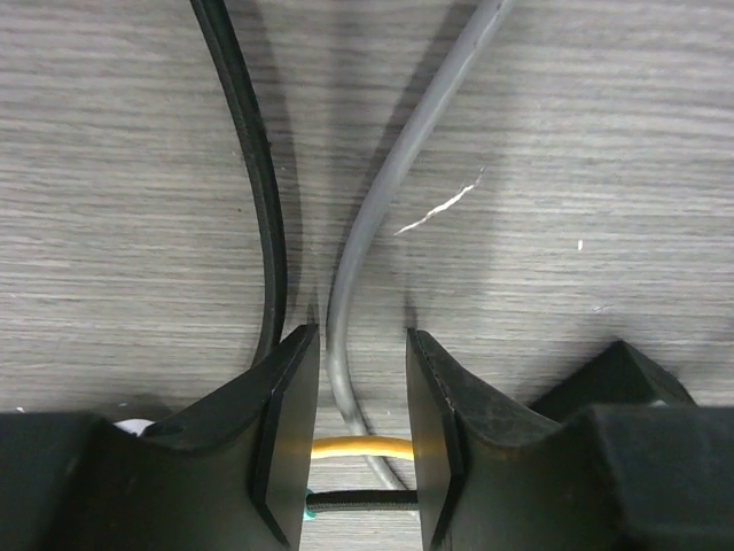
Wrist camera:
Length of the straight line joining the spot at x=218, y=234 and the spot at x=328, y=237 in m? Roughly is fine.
About 0.03 meters.
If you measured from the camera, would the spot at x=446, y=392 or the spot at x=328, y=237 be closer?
The spot at x=446, y=392, by the look of it.
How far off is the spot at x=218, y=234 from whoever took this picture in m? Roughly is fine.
Approximately 0.13 meters.
